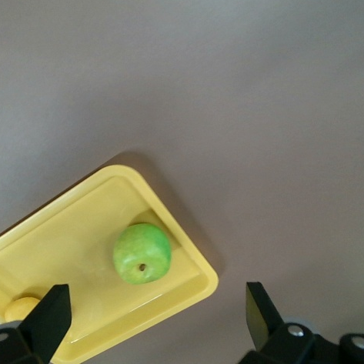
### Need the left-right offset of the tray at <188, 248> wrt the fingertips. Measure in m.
Probably 0.028 m to the right.

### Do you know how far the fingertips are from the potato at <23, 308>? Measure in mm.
approx 403 mm

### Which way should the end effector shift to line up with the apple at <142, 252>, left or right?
It's left for the apple at <142, 252>.

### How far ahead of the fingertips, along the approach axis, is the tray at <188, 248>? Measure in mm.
Still 265 mm.

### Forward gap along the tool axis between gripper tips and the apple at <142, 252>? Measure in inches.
Something like 8.6 in.

